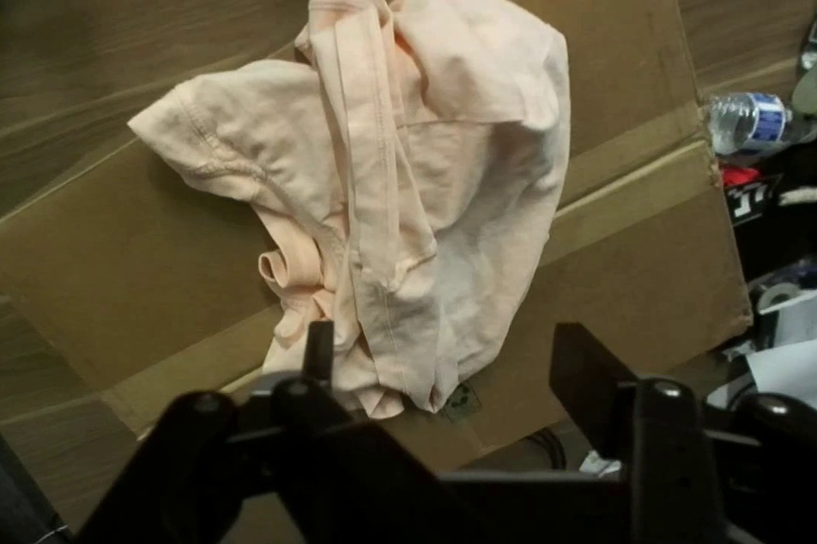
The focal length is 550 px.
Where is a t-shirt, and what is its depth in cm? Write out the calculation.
Pixel: (479, 167)
Edge pixels: (259, 270), (570, 102)
Span in the image = sqrt((570 - 259)^2 + (270 - 102)^2) = 353 px
Real span ≈ 20.9 cm
Distance from the camera = focal length * real span / span in the image = 550 * 20.9 / 353 = 32.6 cm
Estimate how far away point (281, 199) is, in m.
0.331
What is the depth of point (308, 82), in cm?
29.3
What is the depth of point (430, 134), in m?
0.296
